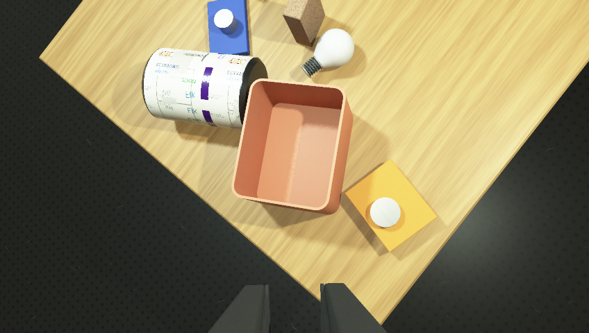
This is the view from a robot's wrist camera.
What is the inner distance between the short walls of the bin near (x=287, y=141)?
Roughly 10.7 centimeters
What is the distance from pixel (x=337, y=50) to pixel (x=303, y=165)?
Roughly 12.0 centimeters
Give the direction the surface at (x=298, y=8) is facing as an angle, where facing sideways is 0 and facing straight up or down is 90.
Roughly 90°
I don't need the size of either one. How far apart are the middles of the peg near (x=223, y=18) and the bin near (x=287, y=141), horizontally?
Roughly 17.0 centimeters
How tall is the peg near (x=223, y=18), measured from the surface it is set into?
Roughly 1.7 centimeters
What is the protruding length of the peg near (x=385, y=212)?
Roughly 0.9 centimeters
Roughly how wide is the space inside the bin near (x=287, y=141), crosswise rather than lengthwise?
Roughly 8.5 centimeters
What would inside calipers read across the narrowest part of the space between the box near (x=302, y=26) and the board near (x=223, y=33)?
Roughly 5.3 centimeters
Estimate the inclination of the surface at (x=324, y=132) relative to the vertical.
Roughly 90°
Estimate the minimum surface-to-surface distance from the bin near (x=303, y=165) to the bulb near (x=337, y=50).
Roughly 2.3 centimeters
